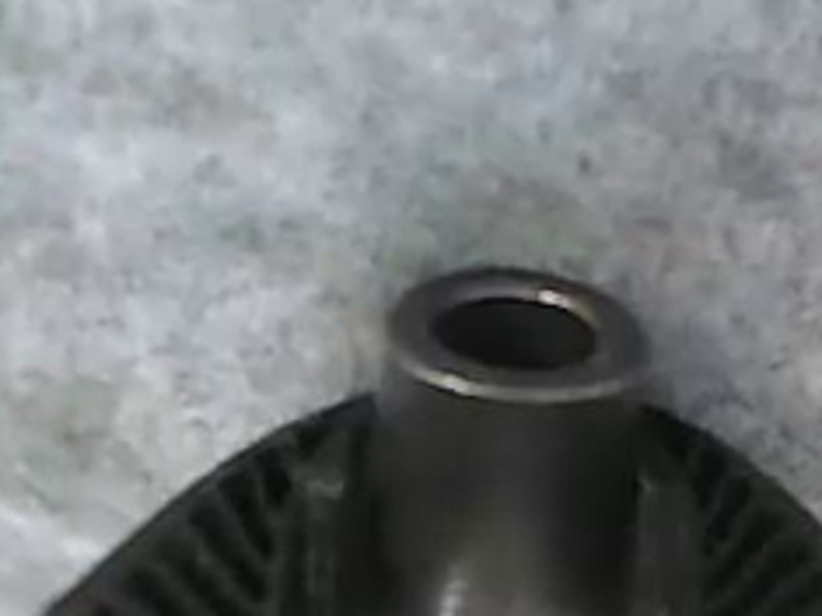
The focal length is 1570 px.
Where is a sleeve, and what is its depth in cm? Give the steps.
Pixel: (487, 582)
Edge pixels: (376, 533), (648, 533)
Size in the image = 648 − 376 = 272 px
Real size ≈ 1.9 cm
Depth = focal length × real size / size in the image = 1570 × 1.9 / 272 = 11.0 cm
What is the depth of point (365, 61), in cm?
10.7
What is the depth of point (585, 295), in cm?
11.2
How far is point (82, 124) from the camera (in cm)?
10.8
